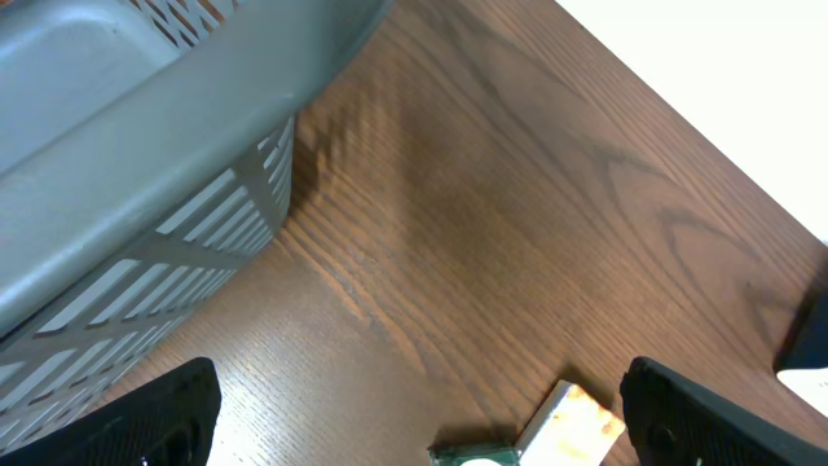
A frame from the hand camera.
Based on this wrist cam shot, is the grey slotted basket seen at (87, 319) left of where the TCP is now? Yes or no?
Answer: yes
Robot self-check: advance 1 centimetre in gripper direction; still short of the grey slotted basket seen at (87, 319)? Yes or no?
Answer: yes
